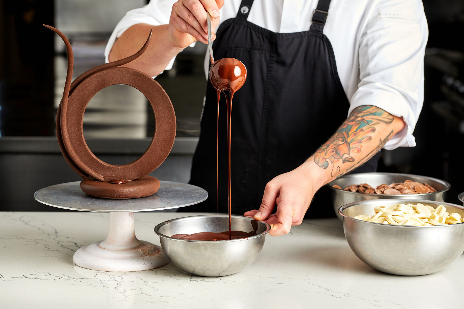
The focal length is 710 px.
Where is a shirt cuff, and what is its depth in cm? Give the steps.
Location: (390, 107)
Edge pixels: (364, 85), (414, 145)
Size in the image = sqrt((414 - 364)^2 + (145 - 85)^2) = 78 px
Actual size: about 15.8 cm
Depth = focal length * actual size / size in the image = 710 * 15.8 / 78 = 143.8 cm
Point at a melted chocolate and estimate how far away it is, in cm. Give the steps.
Location: (216, 235)
Edge pixels: (170, 236), (255, 234)
Size in the image = sqrt((255 - 170)^2 + (236 - 234)^2) = 85 px
Actual size: about 14.4 cm
Depth = focal length * actual size / size in the image = 710 * 14.4 / 85 = 120.3 cm
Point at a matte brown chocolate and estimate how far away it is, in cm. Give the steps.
Location: (77, 139)
Edge pixels: (56, 29), (130, 197)
Size in the image = sqrt((130 - 56)^2 + (197 - 29)^2) = 184 px
Actual size: about 32.2 cm
Depth = focal length * actual size / size in the image = 710 * 32.2 / 184 = 124.3 cm
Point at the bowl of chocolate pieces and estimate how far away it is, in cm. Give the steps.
Location: (385, 187)
Edge pixels: (327, 185), (450, 185)
Size in the image = 450 - 327 = 123 px
Actual size: about 24.4 cm
Depth = focal length * actual size / size in the image = 710 * 24.4 / 123 = 140.8 cm
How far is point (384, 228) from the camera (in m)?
1.147
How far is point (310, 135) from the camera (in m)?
1.603
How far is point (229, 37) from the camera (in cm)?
163.9
